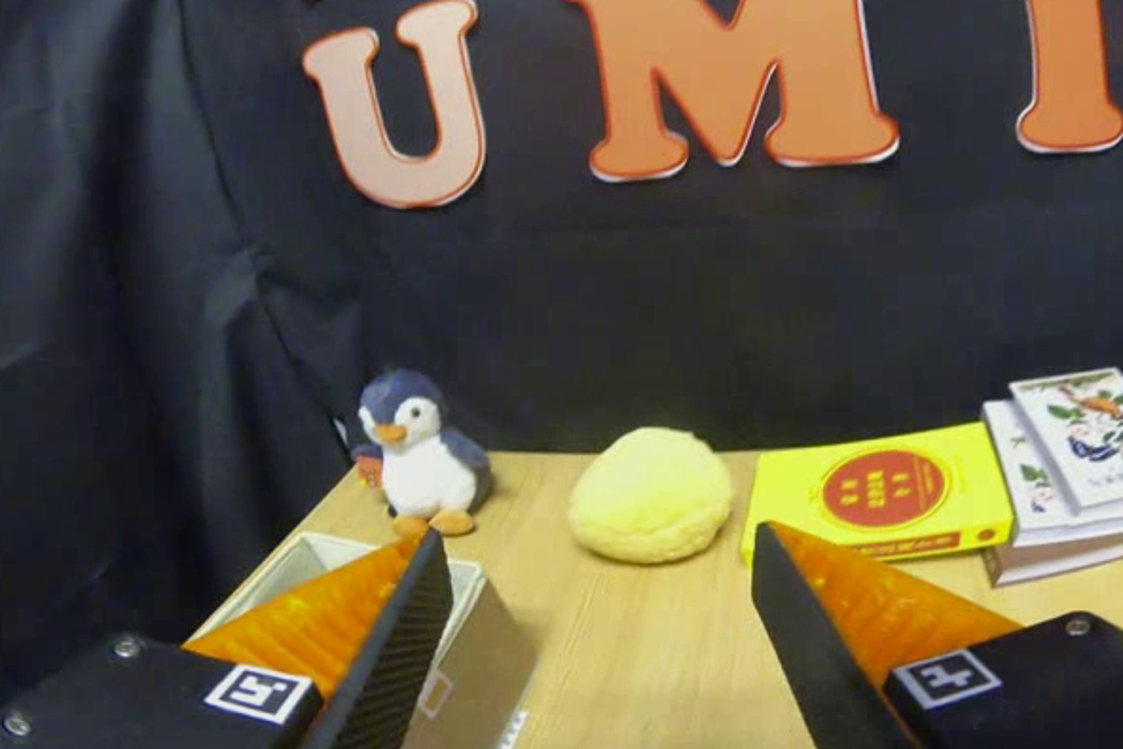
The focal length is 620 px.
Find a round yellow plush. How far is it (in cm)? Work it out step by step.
Pixel: (649, 499)
Opposite edges: (571, 494), (731, 494)
Span in pixels = 731 - 571 = 160 px
True span ≈ 15.8 cm
Distance = focal length × true span / span in pixels = 620 × 15.8 / 160 = 61.2 cm
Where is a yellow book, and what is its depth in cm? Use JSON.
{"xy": [903, 493], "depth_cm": 53.9}
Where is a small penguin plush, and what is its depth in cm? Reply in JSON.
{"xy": [431, 474], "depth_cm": 67.4}
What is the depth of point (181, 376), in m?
0.91
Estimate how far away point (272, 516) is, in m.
1.01
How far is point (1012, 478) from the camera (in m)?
0.50
